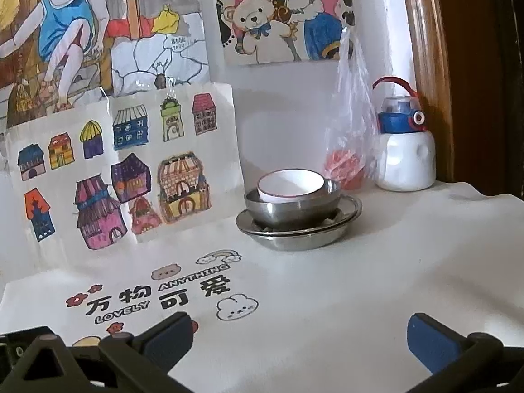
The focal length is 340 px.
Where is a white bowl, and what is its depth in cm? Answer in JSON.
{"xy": [285, 186], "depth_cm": 44.0}
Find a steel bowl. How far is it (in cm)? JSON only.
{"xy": [307, 212], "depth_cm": 39.6}
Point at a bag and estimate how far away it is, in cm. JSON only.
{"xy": [353, 133], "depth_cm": 51.2}
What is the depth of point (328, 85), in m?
0.57
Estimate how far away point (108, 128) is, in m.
0.42
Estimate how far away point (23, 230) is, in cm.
39.8
